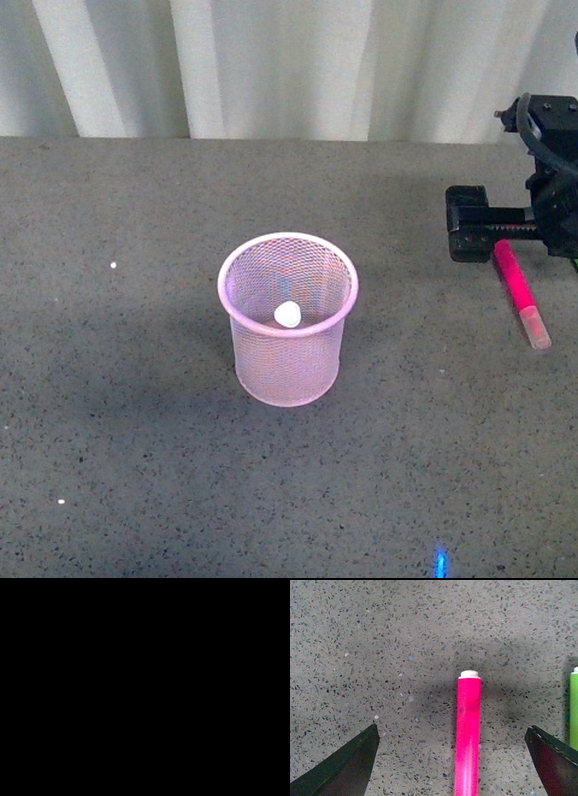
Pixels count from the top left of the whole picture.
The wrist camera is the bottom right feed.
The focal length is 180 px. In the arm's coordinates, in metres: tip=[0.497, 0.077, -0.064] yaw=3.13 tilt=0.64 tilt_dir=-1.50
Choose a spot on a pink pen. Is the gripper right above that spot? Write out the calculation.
Pink pen: at (468, 733)
Going straight down, the gripper lands at: (447, 725)
Gap right in the picture ≈ 0.014 m
Gap up in the picture ≈ -0.004 m
Picture right, in the arm's axes = (cos(yaw), sin(yaw)) = (cos(3.13), sin(3.13)) = (-1.000, 0.012)
Picture up, in the arm's axes = (-sin(yaw), cos(yaw)) = (-0.012, -1.000)
Move = gap right * picture right + gap up * picture up = 0.014 * (-1.000, 0.012) + (-0.004) * (-0.012, -1.000) = (-0.014, 0.004) m
New position = tip + move = (0.497, 0.077) + (-0.014, 0.004) = (0.483, 0.081) m
Distance to move = sqrt((-0.014)^2 + 0.004^2) = 0.015 m
Lined up (within 0.02 m)? 0.015 < 0.02, so yes
